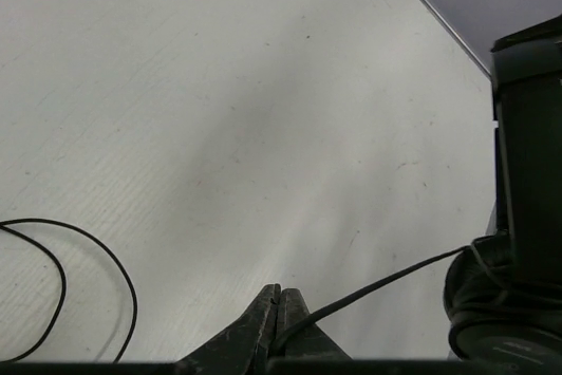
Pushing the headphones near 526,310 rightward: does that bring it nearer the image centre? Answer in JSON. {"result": "no"}
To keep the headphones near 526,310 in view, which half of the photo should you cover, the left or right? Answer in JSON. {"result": "left"}
